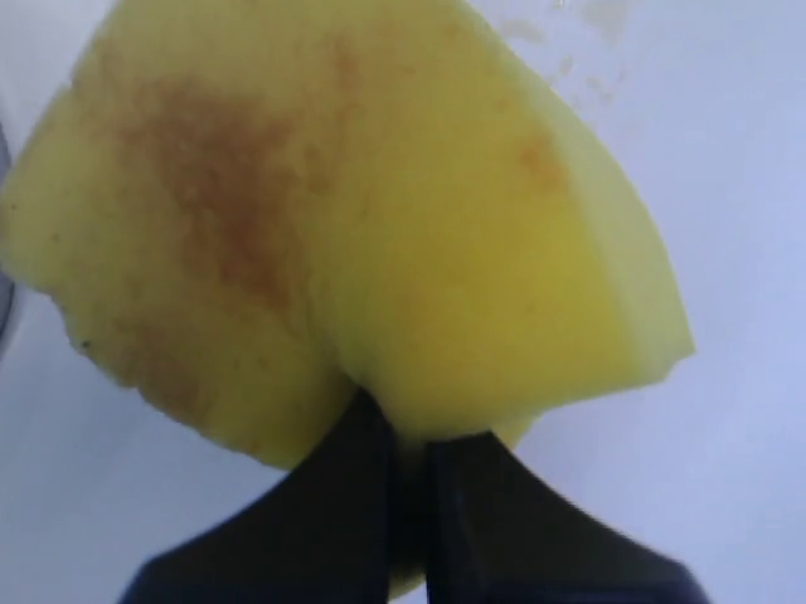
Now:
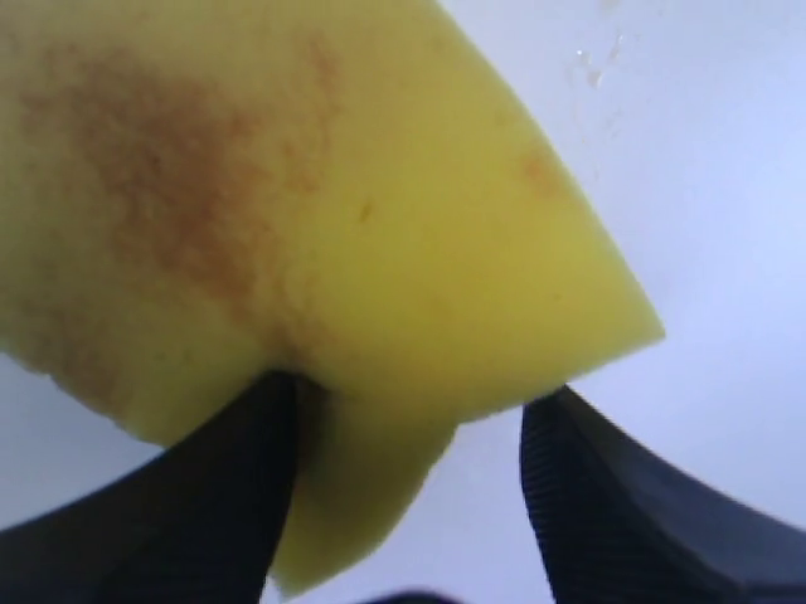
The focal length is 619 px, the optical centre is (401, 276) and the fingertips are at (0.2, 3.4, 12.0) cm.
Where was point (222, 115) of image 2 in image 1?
[263, 126]
